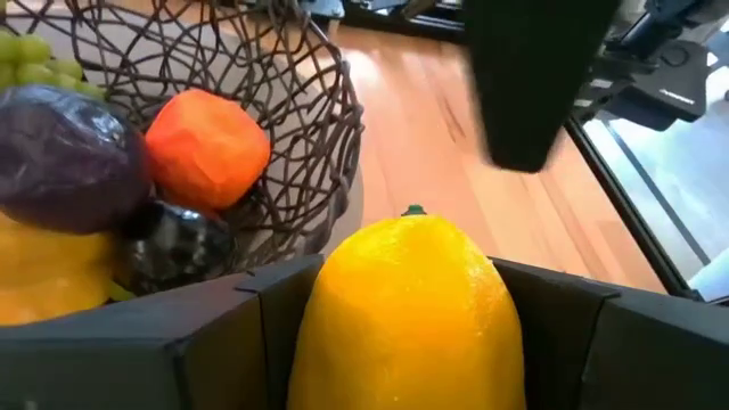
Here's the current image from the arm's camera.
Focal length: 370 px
Would the round orange fruit go between two walls 30mm apart? Reply YES or NO. Answer: NO
How far off is the round orange fruit from whoever took this picture in millimeters? Answer: about 220mm
